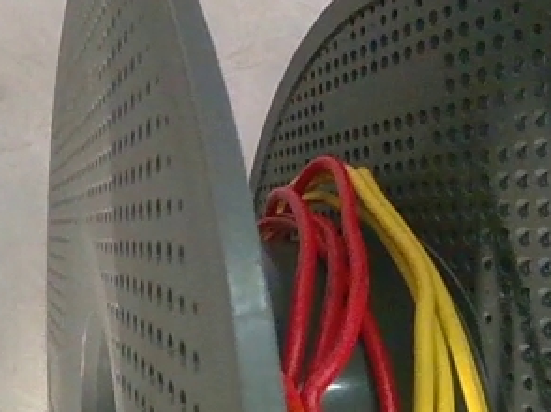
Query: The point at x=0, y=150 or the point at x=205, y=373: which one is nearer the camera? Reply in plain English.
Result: Of the point at x=0, y=150 and the point at x=205, y=373, the shallower in depth is the point at x=205, y=373.
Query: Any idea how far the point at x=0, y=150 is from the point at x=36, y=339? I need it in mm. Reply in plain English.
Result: Taking depth into account, the point at x=0, y=150 and the point at x=36, y=339 are 64 mm apart.
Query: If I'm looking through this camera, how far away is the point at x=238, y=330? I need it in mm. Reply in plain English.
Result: The range from the camera to the point at x=238, y=330 is 66 mm.
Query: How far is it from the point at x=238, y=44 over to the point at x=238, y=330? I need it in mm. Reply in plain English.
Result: Between the point at x=238, y=44 and the point at x=238, y=330, the distance is 220 mm.
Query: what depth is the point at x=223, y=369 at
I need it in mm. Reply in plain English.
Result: The point at x=223, y=369 sits 69 mm from the camera.
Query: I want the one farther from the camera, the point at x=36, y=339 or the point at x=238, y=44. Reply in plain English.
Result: Of the point at x=36, y=339 and the point at x=238, y=44, the camera is farther from the point at x=238, y=44.
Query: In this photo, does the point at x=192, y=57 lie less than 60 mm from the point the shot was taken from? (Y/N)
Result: N
